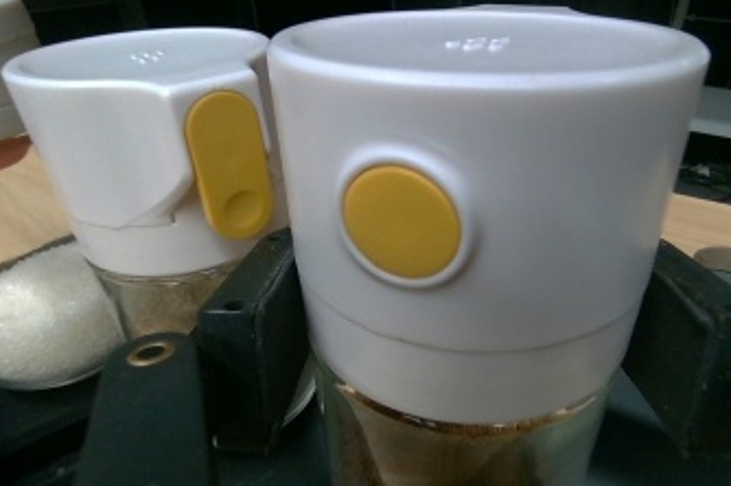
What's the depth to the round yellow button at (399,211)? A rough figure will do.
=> In this image, the depth of the round yellow button at (399,211) is roughly 2 in.
